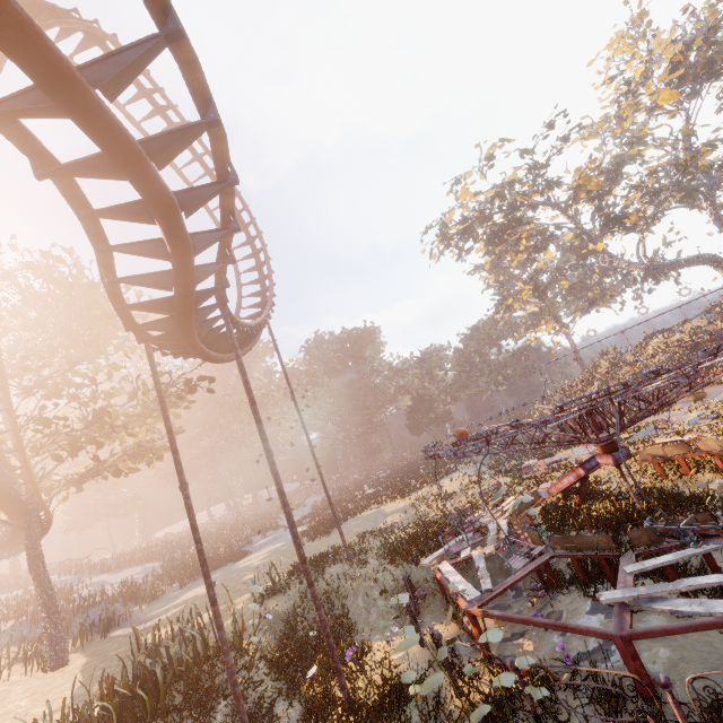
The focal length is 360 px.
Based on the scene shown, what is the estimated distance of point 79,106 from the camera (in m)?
3.28

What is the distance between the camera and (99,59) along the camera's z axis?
354cm

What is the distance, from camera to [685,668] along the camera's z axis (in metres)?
5.51

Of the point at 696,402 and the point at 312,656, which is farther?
the point at 696,402

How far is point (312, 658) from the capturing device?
1026 cm

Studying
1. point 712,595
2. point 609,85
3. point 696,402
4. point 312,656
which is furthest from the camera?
point 609,85

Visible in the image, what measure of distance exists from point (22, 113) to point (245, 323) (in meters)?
9.91

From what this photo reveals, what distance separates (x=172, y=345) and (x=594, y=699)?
436 inches

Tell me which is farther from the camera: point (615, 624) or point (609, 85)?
point (609, 85)

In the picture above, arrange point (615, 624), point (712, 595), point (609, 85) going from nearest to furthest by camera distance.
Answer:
point (615, 624)
point (712, 595)
point (609, 85)

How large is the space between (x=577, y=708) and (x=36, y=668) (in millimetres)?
21339

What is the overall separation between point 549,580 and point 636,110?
1558 inches

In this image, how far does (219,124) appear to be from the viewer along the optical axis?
4664 millimetres

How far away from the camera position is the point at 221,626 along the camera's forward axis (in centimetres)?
793

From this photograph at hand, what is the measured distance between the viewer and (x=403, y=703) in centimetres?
707

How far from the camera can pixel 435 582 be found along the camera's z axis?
11695mm

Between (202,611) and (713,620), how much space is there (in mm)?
19203

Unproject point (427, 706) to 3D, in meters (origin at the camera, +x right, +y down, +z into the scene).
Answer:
(1.26, 6.57, 6.88)

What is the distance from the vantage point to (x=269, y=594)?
1470 cm

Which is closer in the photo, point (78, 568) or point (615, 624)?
point (615, 624)

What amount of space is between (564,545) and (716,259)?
41.0m

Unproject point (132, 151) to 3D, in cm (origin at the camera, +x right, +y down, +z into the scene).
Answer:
(-245, -225, 388)

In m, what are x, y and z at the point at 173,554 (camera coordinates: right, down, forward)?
(-19.56, 20.03, 37.59)
